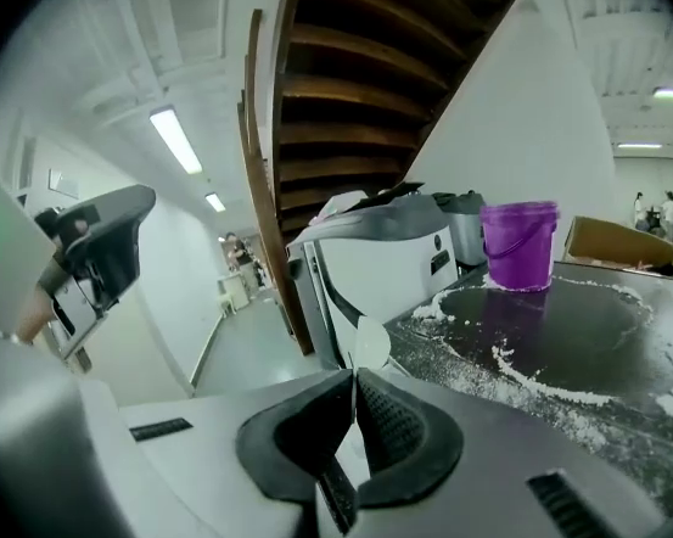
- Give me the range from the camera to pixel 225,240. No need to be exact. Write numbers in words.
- fourteen feet
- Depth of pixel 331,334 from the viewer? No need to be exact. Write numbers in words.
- two feet
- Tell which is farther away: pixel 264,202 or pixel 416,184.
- pixel 264,202
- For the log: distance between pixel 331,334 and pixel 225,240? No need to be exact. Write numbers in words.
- sixteen feet
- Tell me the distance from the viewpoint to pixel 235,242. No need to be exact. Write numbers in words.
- fifteen feet
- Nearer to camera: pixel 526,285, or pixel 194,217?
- pixel 526,285
